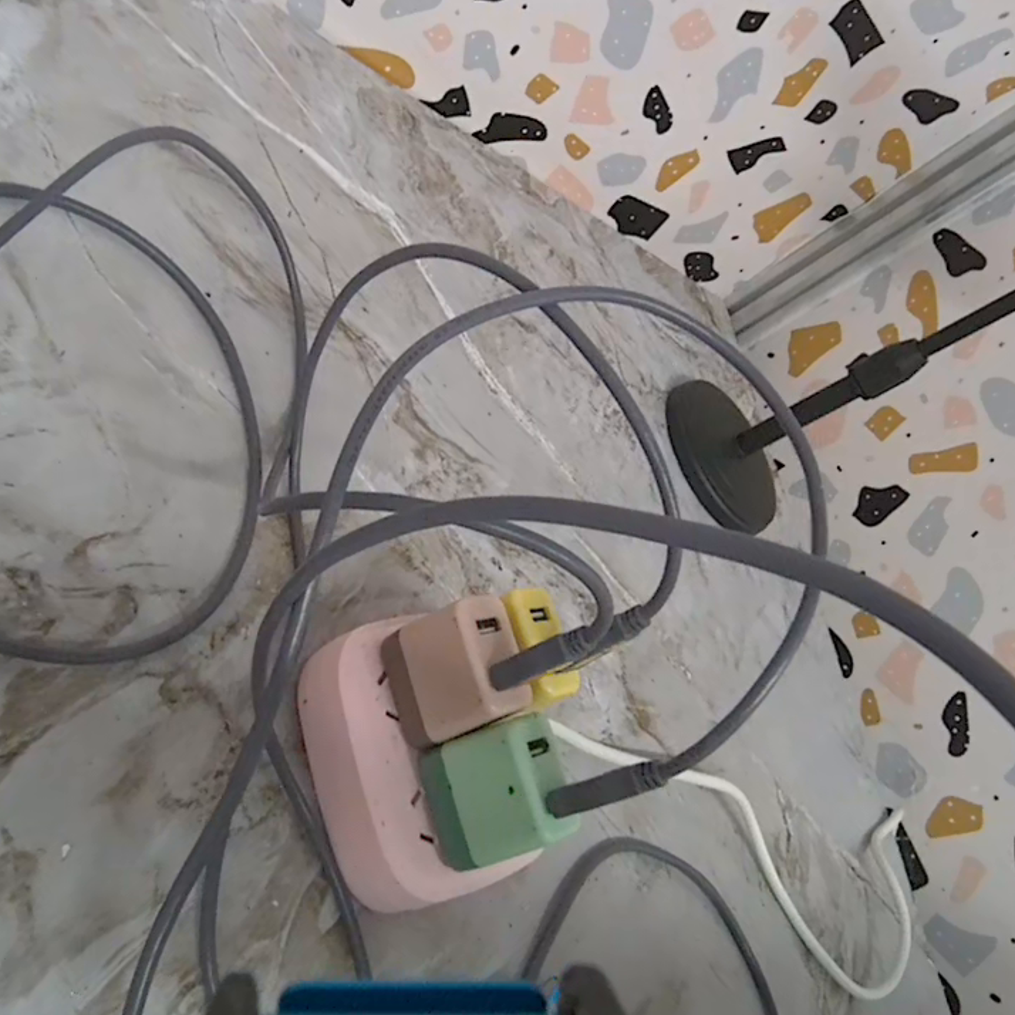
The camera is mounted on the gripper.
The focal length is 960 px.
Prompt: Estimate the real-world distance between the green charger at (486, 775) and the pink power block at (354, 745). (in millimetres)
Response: About 47 millimetres.

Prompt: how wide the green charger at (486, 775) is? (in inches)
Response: About 1.9 inches.

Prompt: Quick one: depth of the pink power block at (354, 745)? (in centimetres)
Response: About 33.5 centimetres.

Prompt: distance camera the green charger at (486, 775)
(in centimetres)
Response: About 32.9 centimetres.

